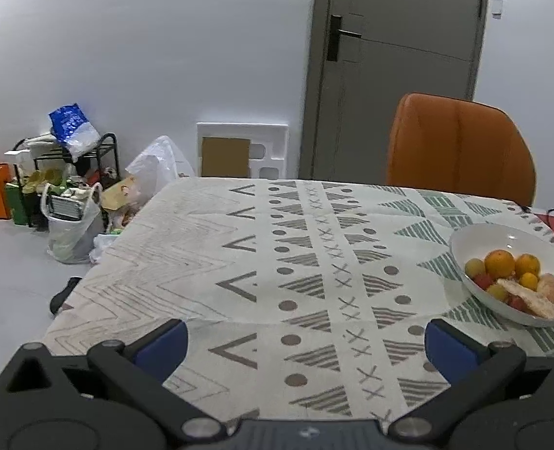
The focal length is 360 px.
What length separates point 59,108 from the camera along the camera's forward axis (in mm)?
1562

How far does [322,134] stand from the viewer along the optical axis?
1.783 meters

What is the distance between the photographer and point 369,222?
51.2 centimetres

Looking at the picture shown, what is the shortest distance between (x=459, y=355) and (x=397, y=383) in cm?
19.8

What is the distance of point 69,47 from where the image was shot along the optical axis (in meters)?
1.543

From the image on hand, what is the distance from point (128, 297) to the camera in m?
0.347

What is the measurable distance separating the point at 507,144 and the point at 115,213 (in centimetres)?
166.5

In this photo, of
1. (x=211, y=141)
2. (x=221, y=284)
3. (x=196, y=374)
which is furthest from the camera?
(x=211, y=141)

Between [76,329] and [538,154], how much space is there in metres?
1.538

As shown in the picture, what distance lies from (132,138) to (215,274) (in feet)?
5.467

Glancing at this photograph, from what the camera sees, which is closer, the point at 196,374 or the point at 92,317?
the point at 196,374

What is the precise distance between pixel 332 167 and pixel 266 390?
5.511 ft

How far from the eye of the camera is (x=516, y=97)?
4.153 feet

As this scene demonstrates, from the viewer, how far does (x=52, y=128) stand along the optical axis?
1666 millimetres

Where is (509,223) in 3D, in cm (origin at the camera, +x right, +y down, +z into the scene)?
(40.5, -0.6, 53.9)

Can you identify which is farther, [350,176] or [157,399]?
[350,176]

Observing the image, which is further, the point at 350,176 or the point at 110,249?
the point at 350,176

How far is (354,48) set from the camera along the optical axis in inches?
61.87

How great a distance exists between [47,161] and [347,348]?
6.859 feet

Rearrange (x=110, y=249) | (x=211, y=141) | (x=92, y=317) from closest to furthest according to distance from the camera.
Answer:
(x=92, y=317)
(x=110, y=249)
(x=211, y=141)

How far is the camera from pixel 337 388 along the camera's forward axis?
0.269m

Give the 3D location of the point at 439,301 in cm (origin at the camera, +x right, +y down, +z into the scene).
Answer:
(17.9, 8.5, 36.5)

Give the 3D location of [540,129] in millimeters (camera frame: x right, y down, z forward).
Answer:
(1033, -393, 1119)
